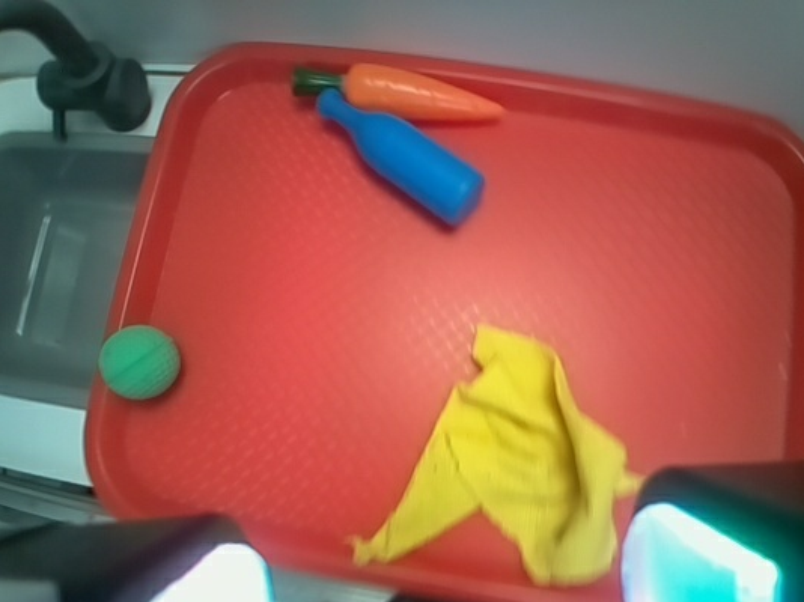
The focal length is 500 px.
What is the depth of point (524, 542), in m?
0.264
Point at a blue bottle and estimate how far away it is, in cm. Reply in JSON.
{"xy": [395, 149], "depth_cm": 27.0}
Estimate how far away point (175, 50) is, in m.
0.302
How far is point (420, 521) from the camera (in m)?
0.263
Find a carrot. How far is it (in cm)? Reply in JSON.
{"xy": [405, 94], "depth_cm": 28.2}
